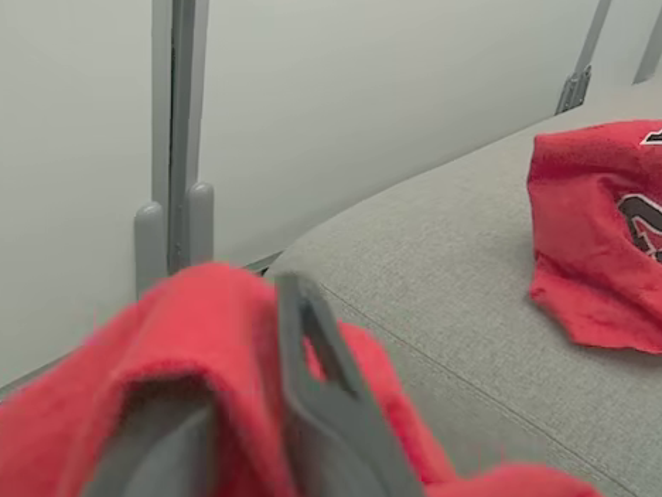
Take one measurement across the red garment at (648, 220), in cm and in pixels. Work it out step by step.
Physical size ≈ 15.2 cm
Endpoints: (643, 121), (655, 353)
Size in pixels = √((655 − 643)² + (353 − 121)²) = 232 px
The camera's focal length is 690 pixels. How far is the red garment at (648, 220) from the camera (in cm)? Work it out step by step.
Distance from the camera = focal length × physical size ÷ size in pixels = 690 × 15.2 ÷ 232 = 45.2 cm
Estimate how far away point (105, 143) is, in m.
0.72
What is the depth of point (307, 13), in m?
0.84
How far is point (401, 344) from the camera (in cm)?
49.1
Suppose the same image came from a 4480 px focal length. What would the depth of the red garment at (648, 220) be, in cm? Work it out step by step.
Distance from the camera = focal length × physical size ÷ size in pixels = 4480 × 15.2 ÷ 232 = 293.5 cm
